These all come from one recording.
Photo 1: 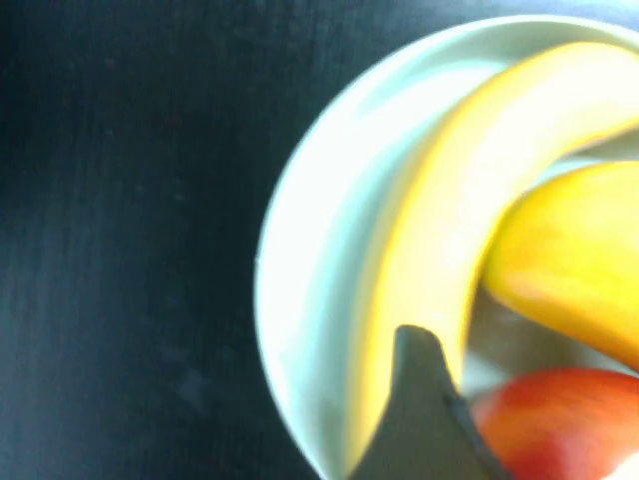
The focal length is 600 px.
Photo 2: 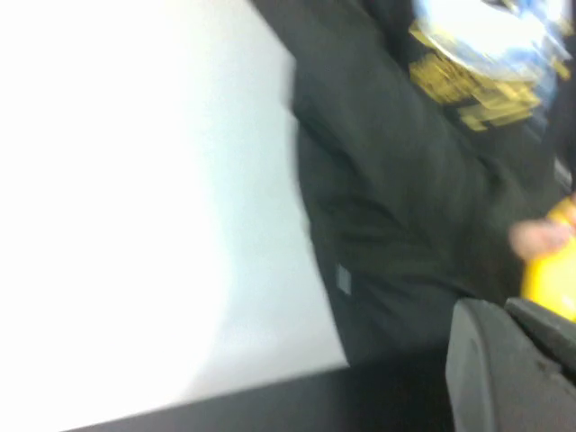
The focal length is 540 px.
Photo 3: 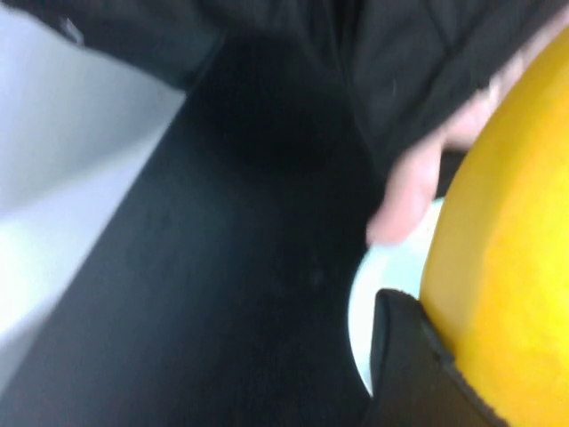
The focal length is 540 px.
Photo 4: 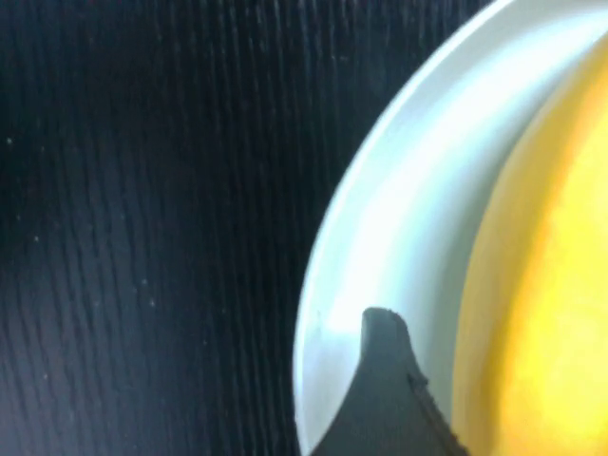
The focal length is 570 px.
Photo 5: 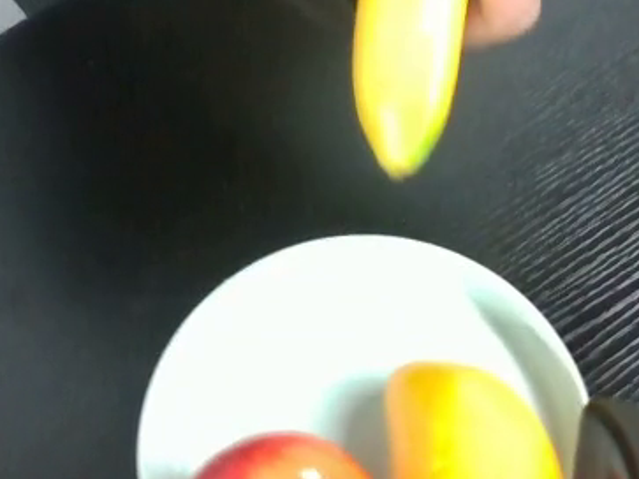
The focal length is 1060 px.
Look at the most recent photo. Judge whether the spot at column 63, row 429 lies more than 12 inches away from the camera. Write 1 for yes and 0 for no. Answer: 1
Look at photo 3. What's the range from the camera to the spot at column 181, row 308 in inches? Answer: The camera sees the spot at column 181, row 308 at a depth of 19.2 inches.
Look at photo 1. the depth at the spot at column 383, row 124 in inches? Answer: The distance between the lens and the spot at column 383, row 124 is 8.5 inches.
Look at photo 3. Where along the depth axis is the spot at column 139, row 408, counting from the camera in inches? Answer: The camera depth at the spot at column 139, row 408 is 19.6 inches.
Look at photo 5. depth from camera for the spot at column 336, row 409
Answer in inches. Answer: From the lens, the spot at column 336, row 409 is about 18.2 inches away.
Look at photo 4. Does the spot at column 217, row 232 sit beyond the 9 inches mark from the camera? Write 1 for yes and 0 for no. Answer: 0
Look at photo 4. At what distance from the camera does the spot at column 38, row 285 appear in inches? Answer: The photo places the spot at column 38, row 285 at a depth of 6.5 inches.
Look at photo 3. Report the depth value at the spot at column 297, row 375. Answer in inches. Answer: The depth of the spot at column 297, row 375 is 17.7 inches.
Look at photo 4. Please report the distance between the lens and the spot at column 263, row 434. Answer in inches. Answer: From where the picture was taken, the spot at column 263, row 434 is about 6.7 inches away.
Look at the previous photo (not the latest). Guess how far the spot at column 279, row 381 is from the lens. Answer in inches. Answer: The range from the camera to the spot at column 279, row 381 is 6.5 inches.
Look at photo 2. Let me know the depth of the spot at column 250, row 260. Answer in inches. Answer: Measured from the camera, the spot at column 250, row 260 is 31.2 inches away.
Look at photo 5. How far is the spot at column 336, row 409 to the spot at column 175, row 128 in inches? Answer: The spot at column 175, row 128 lies at a distance from the spot at column 336, row 409 of about 7.1 inches.
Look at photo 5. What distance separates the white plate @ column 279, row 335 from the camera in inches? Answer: The white plate @ column 279, row 335 sits 18.9 inches from the camera.
